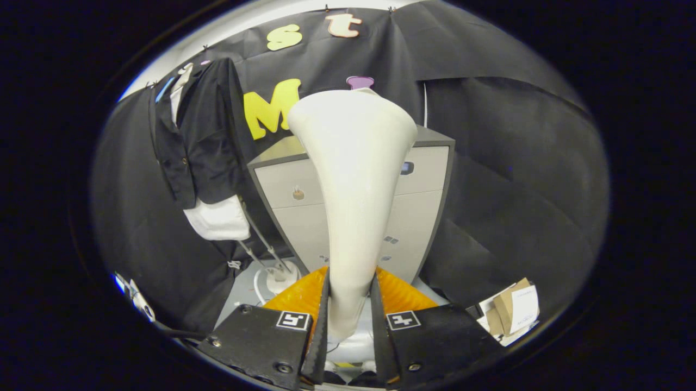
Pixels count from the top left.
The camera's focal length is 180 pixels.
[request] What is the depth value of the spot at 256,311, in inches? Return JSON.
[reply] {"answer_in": 2}
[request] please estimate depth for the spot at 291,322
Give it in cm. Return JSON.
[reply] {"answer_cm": 6}
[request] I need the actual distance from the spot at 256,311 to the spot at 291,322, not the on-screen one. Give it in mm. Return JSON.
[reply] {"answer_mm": 20}
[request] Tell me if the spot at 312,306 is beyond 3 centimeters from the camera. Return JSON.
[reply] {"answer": true}
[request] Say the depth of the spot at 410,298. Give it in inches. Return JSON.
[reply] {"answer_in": 3}
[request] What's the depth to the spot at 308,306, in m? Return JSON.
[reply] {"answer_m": 0.08}
